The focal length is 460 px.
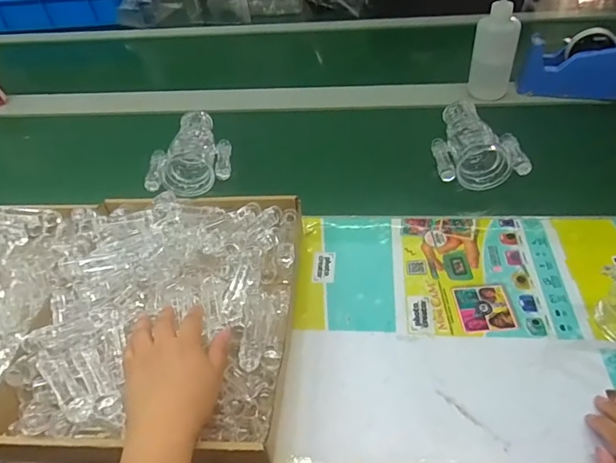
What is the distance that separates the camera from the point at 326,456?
0.46 meters

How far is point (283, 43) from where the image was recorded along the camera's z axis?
126.6cm

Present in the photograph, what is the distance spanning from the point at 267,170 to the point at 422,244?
37.9 cm

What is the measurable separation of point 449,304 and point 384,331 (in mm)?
86

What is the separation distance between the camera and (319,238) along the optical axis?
24.87 inches

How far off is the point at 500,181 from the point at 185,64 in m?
0.95

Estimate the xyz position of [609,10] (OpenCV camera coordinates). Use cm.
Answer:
(70.8, -51.8, 104.2)

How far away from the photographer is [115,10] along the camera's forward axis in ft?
4.00

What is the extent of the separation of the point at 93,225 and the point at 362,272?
0.34 metres

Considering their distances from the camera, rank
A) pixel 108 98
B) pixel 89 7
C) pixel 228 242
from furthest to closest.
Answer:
pixel 89 7, pixel 108 98, pixel 228 242

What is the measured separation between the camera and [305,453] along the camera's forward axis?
462 millimetres

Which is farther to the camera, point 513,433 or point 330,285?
point 330,285

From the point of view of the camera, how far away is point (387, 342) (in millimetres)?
519

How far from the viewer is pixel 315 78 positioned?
4.255 feet

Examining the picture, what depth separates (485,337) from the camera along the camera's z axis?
0.51 metres

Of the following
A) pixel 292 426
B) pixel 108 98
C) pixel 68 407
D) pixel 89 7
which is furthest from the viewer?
pixel 89 7

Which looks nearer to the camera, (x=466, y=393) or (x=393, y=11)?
(x=466, y=393)

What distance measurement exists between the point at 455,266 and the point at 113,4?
1.14 m

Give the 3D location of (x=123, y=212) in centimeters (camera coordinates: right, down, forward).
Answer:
(-24.3, -2.6, 61.8)

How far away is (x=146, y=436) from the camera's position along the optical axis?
0.38 m

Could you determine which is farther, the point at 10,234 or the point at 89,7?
the point at 89,7

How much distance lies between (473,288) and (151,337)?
0.37 m

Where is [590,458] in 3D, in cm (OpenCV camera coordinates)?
(25.7, 20.5, 42.0)
